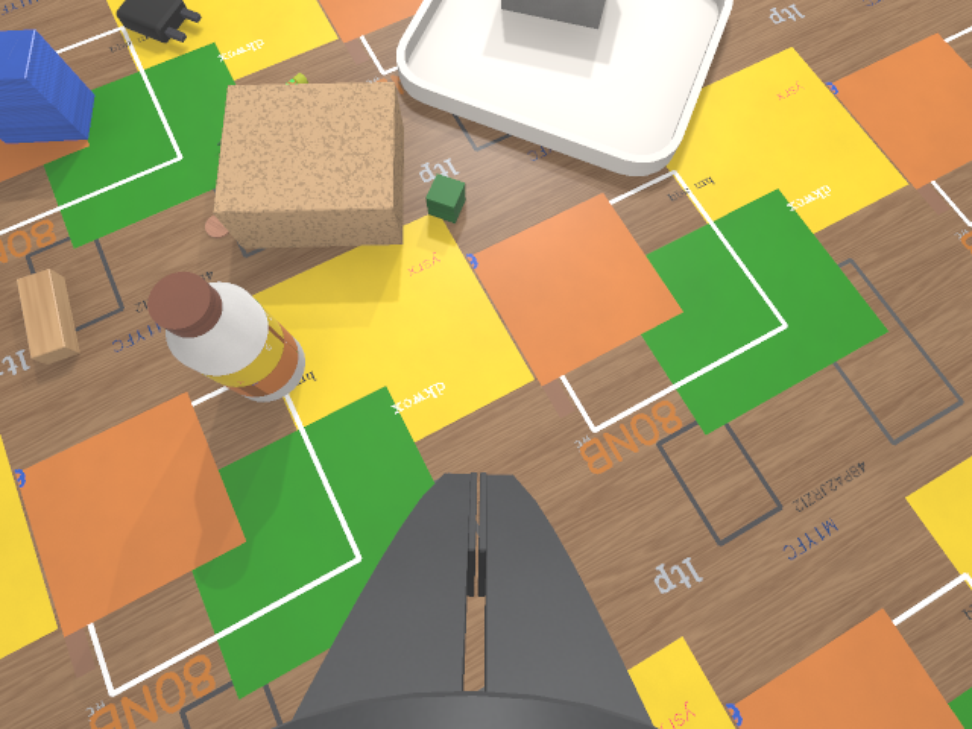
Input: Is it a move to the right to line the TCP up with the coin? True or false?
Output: False.
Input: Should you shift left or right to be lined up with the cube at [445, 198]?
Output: Left.
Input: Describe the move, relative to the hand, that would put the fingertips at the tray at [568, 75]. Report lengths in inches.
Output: 2.7 inches right / 3.5 inches up / 15.2 inches forward.
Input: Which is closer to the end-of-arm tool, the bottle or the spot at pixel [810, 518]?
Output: The bottle.
